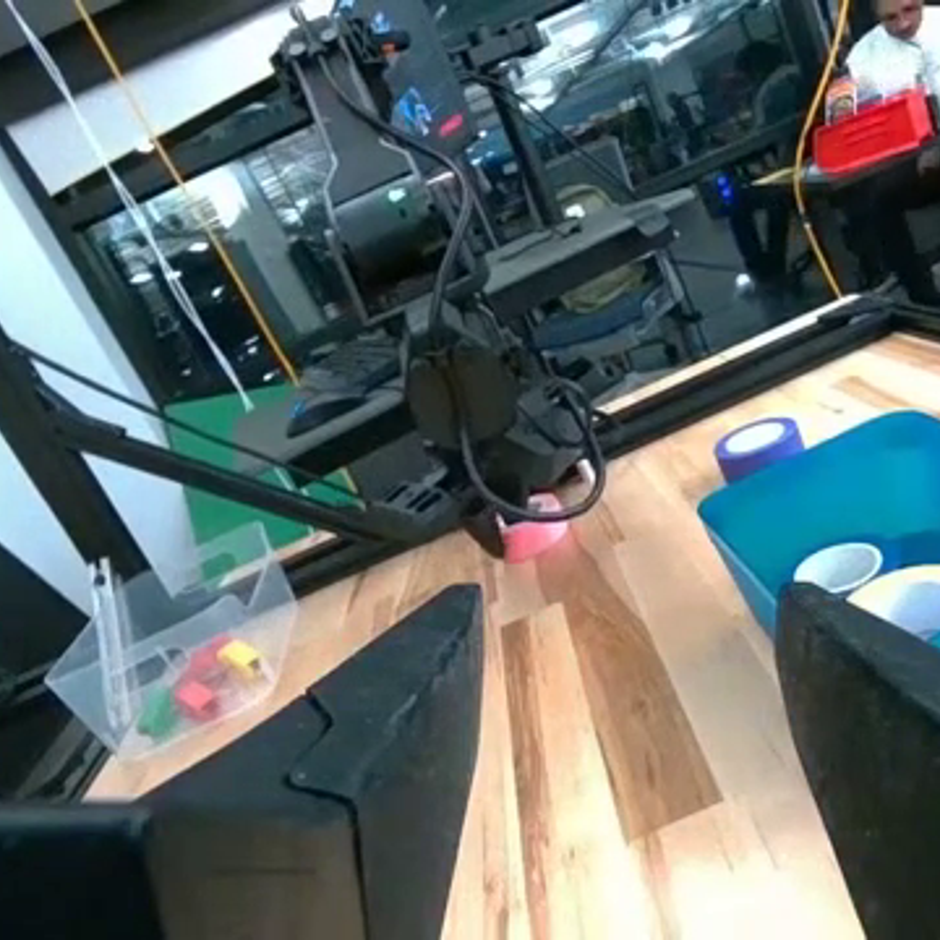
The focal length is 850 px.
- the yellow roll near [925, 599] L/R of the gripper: Right
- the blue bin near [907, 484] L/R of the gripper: Right
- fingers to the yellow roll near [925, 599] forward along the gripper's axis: 7.8 in
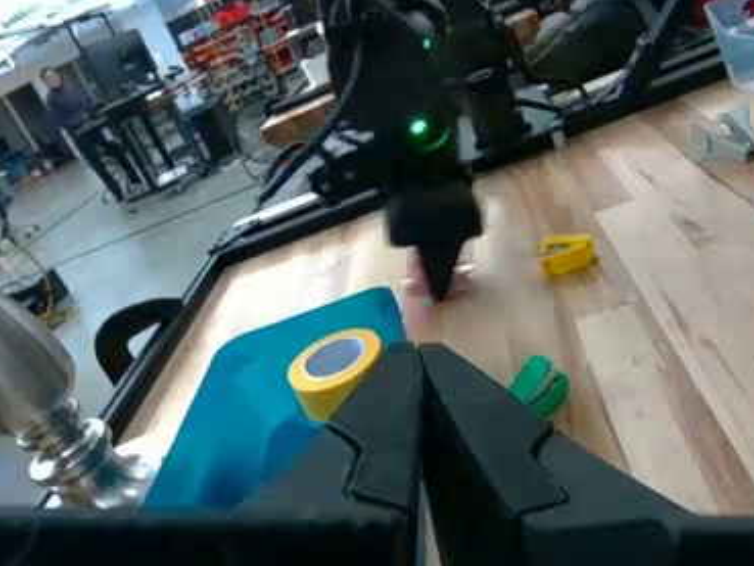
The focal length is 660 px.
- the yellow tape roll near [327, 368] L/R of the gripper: Left
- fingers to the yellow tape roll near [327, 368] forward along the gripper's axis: 10.4 in
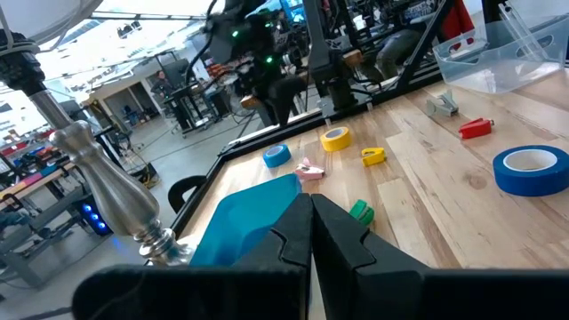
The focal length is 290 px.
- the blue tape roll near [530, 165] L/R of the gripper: Right
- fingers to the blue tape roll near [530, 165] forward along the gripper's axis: 7.6 in
